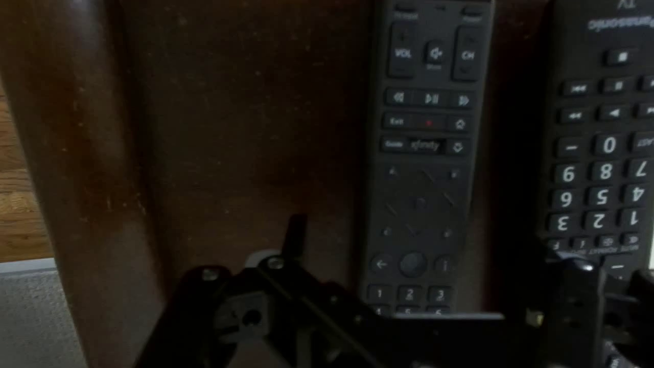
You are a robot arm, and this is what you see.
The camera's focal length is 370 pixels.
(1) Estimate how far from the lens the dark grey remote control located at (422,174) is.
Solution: About 15.1 centimeters
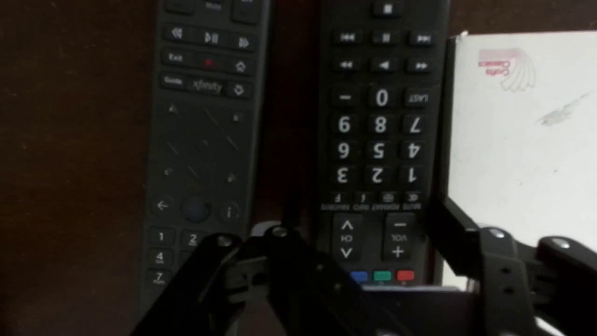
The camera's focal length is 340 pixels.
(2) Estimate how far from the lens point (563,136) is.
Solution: About 16.1 centimeters
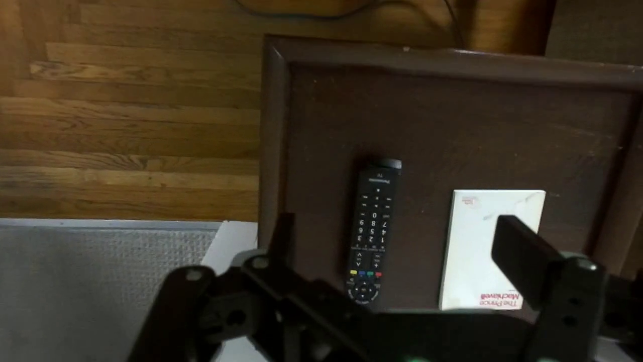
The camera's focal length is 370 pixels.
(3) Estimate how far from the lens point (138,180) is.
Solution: About 117.6 centimeters
